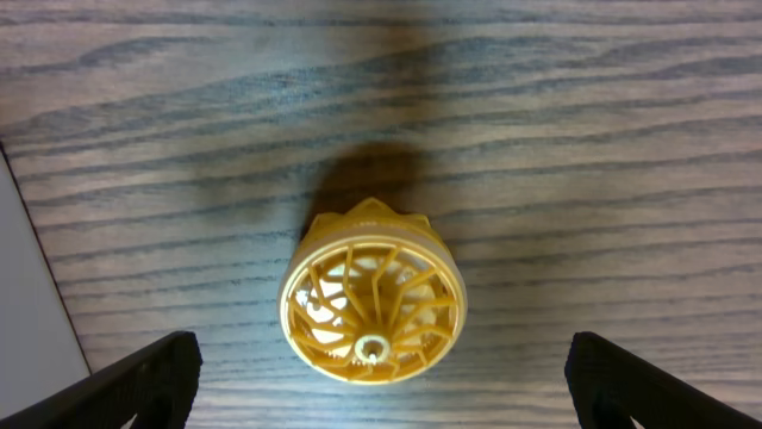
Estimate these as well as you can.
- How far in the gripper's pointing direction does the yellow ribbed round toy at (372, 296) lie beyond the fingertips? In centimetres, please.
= 1.0
